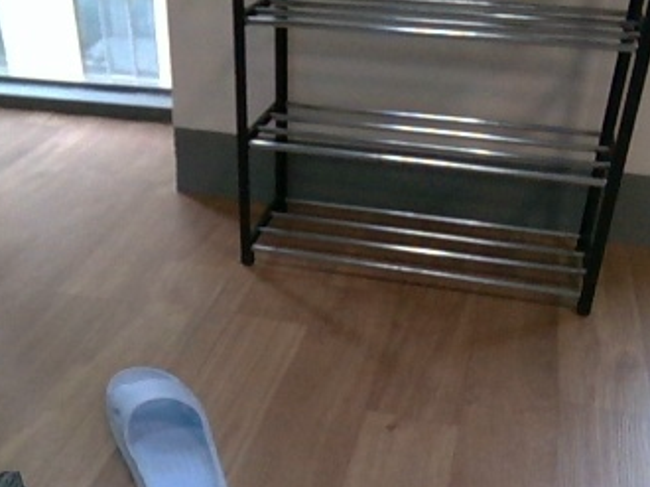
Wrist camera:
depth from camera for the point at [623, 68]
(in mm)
1180 mm

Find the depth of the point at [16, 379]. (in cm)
92.6 cm

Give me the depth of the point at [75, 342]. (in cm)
100.2 cm

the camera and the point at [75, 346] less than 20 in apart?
No

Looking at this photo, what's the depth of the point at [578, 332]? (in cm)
107.3 cm

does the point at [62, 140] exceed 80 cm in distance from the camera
Yes

